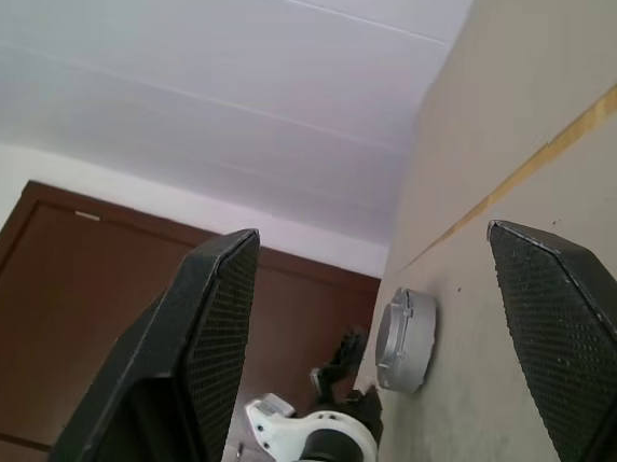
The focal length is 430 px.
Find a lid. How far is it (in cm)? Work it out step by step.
Location: (408, 339)
Endpoints: (395, 391), (415, 291)
Size in pixels = √((415 − 395)² + (391 − 291)²) = 102 px
True size ≈ 8.1 cm
Depth = focal length × true size ÷ size in pixels = 430 × 8.1 ÷ 102 = 34.1 cm
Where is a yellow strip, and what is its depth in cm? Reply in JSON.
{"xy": [578, 123], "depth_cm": 20.2}
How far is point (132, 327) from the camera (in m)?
0.064
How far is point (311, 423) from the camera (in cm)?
32.6
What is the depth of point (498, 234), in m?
0.100
